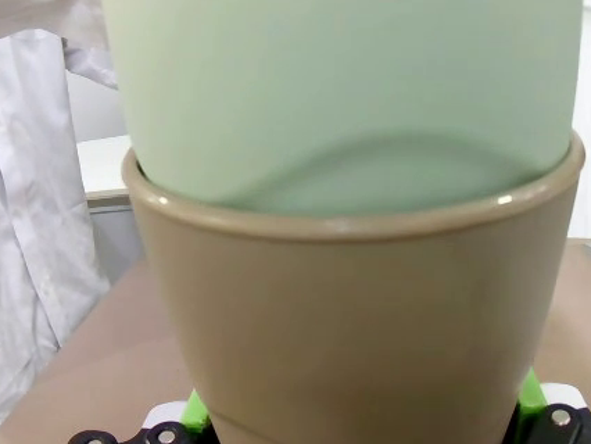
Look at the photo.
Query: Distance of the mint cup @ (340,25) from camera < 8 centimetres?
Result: yes
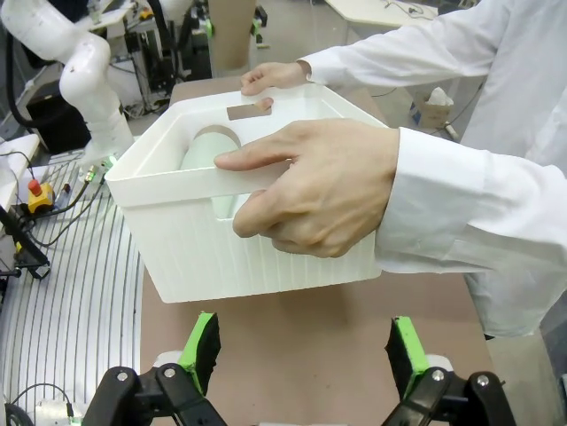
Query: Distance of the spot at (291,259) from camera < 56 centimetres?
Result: yes
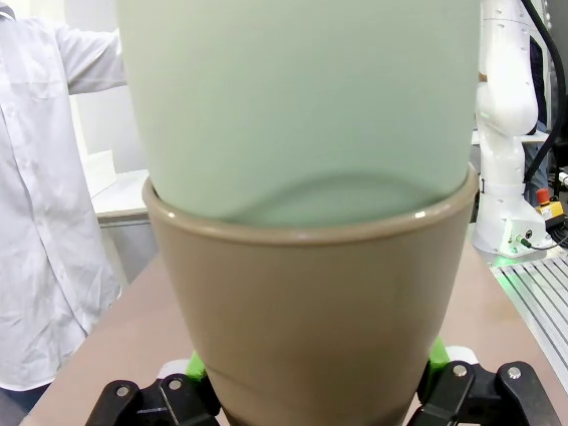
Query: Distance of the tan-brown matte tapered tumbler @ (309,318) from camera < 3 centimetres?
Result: no
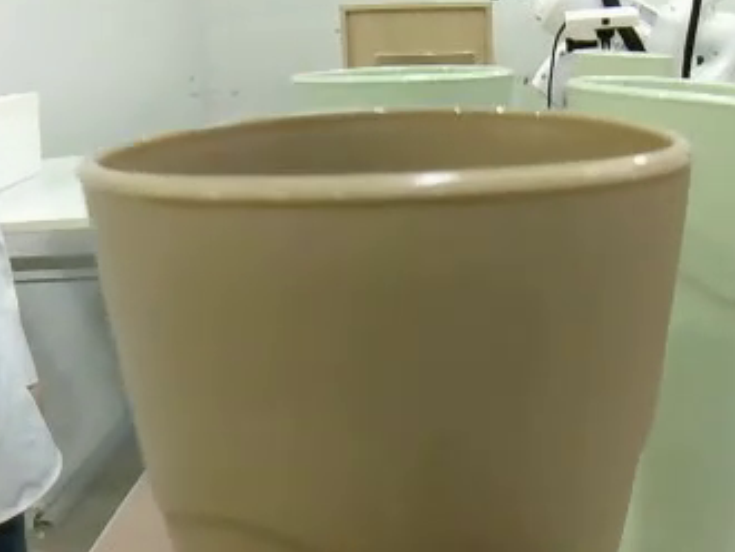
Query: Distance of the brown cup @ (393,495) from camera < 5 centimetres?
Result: no
